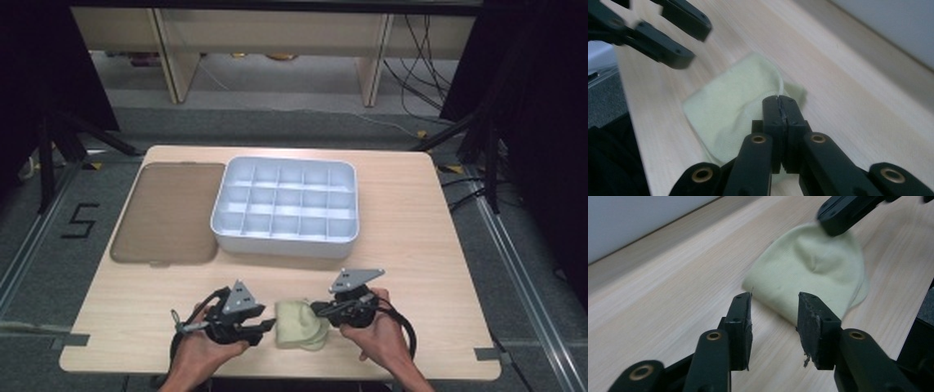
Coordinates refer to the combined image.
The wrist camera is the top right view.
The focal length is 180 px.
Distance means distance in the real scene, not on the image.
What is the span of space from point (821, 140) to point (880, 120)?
4.10 inches

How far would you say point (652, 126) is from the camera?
6.52 inches

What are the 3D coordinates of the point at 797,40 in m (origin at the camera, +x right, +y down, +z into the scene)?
(0.039, -0.061, 0.188)

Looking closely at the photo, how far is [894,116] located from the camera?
139mm

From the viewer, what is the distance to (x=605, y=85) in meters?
1.068

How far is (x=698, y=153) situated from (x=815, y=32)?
166 mm

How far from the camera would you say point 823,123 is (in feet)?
0.474

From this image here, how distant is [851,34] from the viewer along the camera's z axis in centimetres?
18.1

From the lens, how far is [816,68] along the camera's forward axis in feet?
0.555

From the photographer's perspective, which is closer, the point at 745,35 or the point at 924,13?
the point at 924,13

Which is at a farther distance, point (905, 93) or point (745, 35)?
point (745, 35)

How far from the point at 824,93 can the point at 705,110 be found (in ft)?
0.348

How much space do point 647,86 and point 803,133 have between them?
0.185 m

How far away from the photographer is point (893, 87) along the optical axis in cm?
15.0

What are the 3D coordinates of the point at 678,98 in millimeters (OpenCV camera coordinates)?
(-82, 0, 176)

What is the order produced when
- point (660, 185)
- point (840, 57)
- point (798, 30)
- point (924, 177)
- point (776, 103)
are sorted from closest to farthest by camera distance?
point (776, 103), point (924, 177), point (660, 185), point (840, 57), point (798, 30)

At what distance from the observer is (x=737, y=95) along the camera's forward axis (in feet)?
0.468

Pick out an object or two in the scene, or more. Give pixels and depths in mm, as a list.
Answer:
- cloth (731,107): 138 mm
